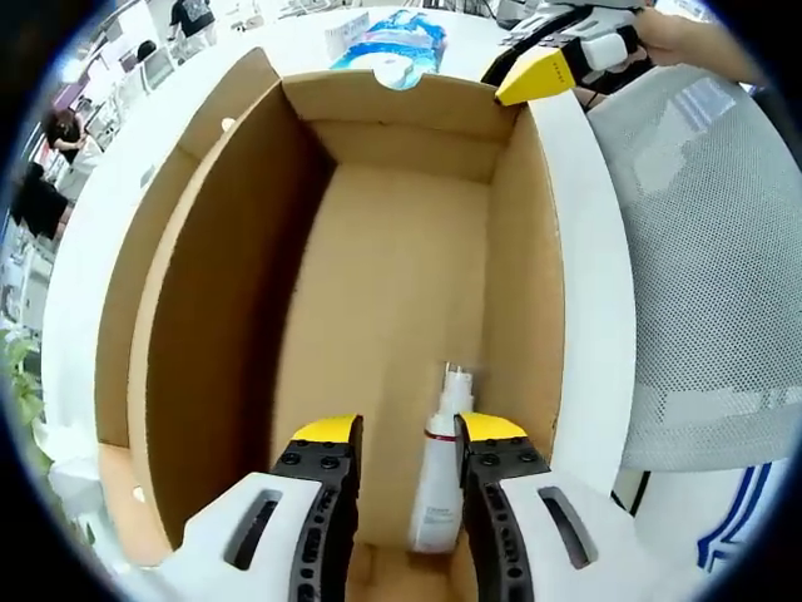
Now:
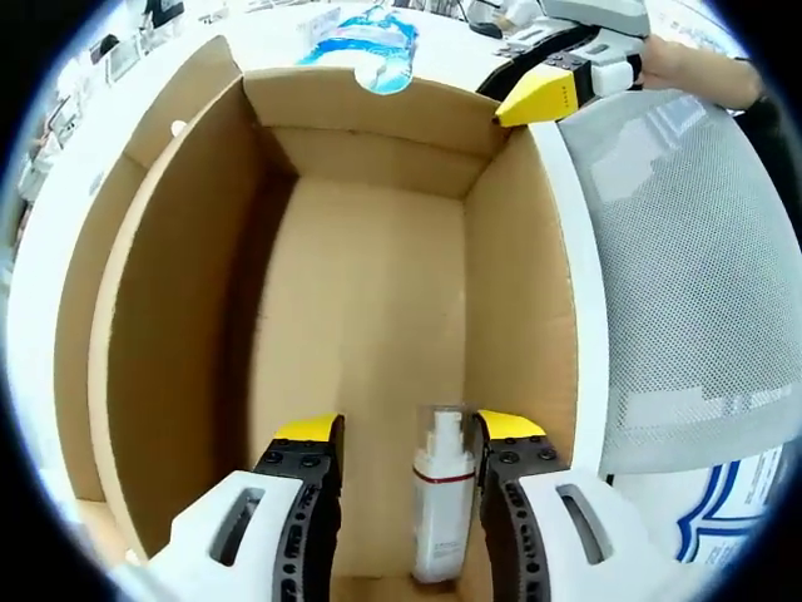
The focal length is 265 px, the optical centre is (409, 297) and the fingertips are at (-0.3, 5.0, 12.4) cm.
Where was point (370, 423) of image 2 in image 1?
[389, 405]
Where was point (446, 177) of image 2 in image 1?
[470, 162]
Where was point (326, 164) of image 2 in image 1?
[361, 153]
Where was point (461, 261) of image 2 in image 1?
[484, 241]
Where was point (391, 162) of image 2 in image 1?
[420, 149]
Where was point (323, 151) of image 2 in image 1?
[358, 141]
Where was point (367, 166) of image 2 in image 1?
[398, 153]
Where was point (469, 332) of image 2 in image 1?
[486, 309]
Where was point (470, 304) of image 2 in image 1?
[488, 283]
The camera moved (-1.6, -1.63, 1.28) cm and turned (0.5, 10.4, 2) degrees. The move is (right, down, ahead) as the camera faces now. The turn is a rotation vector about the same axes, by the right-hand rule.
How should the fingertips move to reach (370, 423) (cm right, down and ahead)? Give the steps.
Match in image 1: (389, 405)
Lens distortion: too large to triangulate
Depth: about 13.5 cm
Right of the camera: about -2.2 cm
Down from the camera: about 7.0 cm
Offset = (right, down, depth) - fingertips = (-2.2, 7.0, 13.5) - (-0.3, 5.0, 12.4) = (-1.9, 2.0, 1.1) cm
Between the fingers? no
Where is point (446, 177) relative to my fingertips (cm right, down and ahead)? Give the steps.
Match in image 1: (470, 162)
Lens distortion: too large to triangulate
Depth: about 16.2 cm
Right of the camera: about 2.5 cm
Down from the camera: about -8.0 cm
Offset = (right, down, depth) - fingertips = (2.5, -8.0, 16.2) - (-0.3, 5.0, 12.4) = (2.8, -13.0, 3.8) cm
Between the fingers? no
